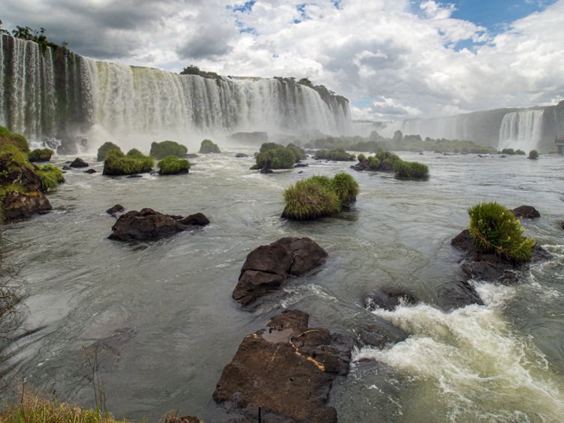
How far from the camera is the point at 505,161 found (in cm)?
5314

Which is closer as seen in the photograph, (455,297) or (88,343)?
(88,343)

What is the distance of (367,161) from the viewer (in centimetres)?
4015

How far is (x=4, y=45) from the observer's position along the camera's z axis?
4714 centimetres

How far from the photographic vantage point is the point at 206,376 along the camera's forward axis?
226 inches

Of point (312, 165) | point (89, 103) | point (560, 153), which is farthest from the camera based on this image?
point (560, 153)

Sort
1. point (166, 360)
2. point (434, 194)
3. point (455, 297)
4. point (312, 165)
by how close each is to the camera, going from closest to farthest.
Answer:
point (166, 360) < point (455, 297) < point (434, 194) < point (312, 165)

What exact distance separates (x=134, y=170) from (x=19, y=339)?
2817 centimetres

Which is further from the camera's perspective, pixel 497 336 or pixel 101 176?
pixel 101 176

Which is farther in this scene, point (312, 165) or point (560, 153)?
point (560, 153)

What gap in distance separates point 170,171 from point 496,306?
1168 inches

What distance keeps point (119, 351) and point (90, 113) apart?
61028mm

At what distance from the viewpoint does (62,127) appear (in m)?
55.3

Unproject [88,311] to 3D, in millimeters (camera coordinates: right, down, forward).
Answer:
(-4465, 2317, 7996)

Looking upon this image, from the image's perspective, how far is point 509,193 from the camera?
2358 centimetres

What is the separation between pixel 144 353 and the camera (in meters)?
6.38

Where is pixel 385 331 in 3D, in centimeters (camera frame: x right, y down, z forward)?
(211, 244, 685)

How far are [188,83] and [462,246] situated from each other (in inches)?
2557

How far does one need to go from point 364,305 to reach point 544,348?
3.48 meters

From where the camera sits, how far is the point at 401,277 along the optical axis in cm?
953

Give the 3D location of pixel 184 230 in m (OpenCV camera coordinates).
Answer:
(-4.18, 0.81, 14.70)

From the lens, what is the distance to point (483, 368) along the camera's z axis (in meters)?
5.68

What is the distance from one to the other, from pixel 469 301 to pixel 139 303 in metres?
8.03
